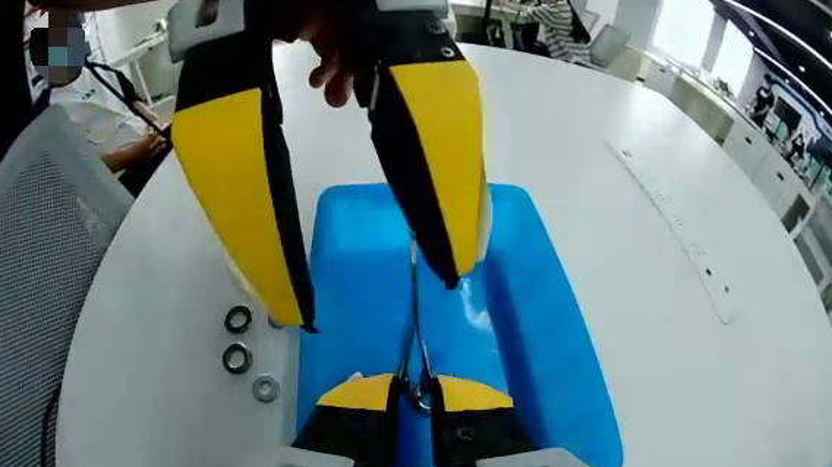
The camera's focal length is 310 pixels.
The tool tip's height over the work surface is 0.030 m.
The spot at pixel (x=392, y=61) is 0.144 m above the work surface.
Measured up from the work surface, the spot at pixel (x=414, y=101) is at 0.137 m.
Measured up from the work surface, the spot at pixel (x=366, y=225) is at 0.028 m.
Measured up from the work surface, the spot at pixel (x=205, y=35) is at 0.155 m.
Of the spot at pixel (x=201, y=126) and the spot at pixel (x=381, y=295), the spot at pixel (x=201, y=126) is higher.
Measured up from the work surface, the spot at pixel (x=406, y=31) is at 0.149 m.
